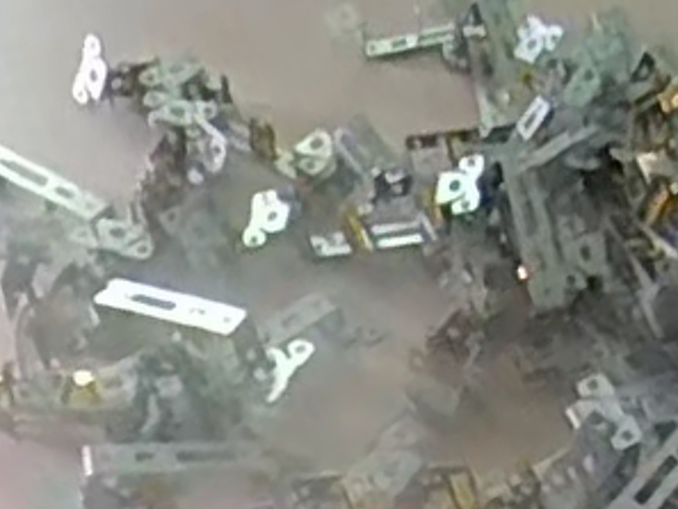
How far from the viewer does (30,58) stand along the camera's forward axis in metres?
0.723

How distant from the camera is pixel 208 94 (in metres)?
0.671

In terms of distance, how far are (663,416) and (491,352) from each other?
3.01 inches

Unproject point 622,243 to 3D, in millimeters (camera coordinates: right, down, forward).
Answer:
(118, -5, 579)

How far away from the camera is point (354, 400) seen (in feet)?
1.841

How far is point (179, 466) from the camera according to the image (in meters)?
0.500

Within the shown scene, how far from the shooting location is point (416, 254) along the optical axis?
1.969ft

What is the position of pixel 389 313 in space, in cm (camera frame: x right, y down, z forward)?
(2.1, 2.5, 59.6)

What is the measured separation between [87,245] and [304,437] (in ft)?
0.419

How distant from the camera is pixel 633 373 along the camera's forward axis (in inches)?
21.99

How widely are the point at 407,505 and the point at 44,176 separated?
23.8 cm

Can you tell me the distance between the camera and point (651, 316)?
54.4 centimetres

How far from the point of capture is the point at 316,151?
638 mm

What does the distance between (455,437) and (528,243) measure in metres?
0.085

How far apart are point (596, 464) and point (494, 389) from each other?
6.9 centimetres

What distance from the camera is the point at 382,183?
619 mm

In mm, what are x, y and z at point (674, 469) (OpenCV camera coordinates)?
(119, 76, 487)
